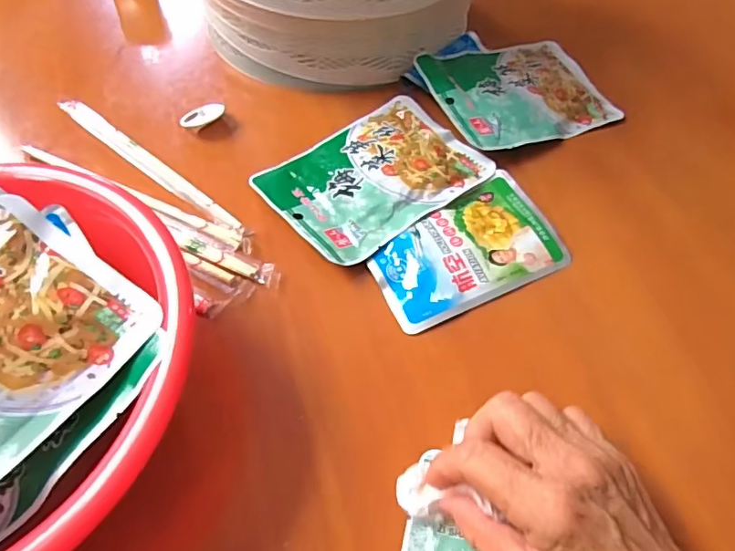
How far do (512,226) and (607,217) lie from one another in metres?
0.076

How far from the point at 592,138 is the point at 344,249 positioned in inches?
8.99

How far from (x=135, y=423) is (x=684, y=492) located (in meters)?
0.274

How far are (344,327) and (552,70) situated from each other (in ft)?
0.974

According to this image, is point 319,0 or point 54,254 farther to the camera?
point 319,0

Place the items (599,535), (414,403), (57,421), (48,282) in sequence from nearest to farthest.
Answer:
(599,535)
(57,421)
(48,282)
(414,403)

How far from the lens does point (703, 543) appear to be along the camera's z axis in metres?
0.263

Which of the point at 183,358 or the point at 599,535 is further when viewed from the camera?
the point at 183,358

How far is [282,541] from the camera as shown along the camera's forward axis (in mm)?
263

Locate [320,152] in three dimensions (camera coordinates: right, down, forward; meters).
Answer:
(-0.036, -0.094, 0.407)

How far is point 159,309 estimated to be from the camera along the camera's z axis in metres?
0.256

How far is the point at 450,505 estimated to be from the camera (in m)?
0.255

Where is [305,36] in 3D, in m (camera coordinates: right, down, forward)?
(-0.049, -0.190, 0.421)

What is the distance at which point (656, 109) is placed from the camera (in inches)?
17.23

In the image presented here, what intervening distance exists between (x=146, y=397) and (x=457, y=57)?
370mm

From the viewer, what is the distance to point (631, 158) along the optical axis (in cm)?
41.1

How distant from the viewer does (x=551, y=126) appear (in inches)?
16.50

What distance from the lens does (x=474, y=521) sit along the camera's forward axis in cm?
24.6

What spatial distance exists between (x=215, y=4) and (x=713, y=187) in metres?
0.415

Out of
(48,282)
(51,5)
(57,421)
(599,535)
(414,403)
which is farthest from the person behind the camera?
(51,5)

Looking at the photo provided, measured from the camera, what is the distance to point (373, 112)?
1.415ft

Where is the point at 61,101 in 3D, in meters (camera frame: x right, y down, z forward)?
(-0.252, -0.143, 0.438)
